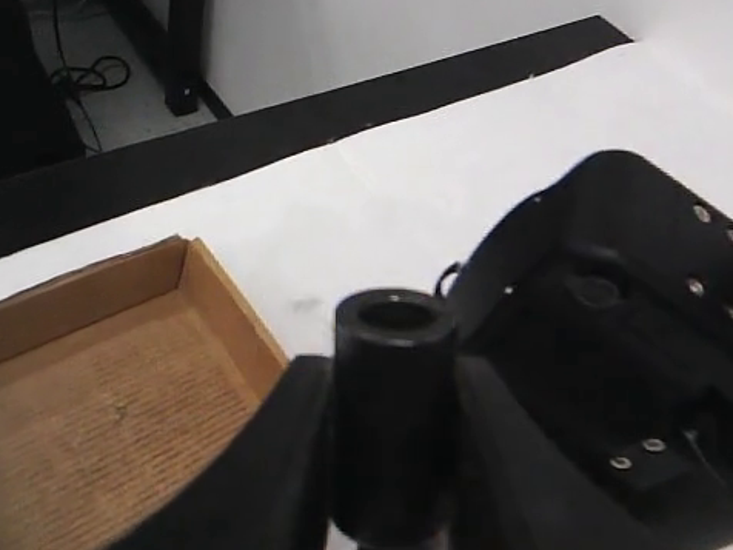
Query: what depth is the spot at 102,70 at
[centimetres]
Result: about 165.4 centimetres
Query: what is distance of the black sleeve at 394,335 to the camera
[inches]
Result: about 4.0 inches
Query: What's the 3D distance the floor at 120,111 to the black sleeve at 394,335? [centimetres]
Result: about 159.1 centimetres
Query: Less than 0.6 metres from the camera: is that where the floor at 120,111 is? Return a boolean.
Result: false
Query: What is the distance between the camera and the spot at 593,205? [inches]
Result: about 6.1 inches
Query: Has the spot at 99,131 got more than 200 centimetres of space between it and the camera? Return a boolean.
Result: false
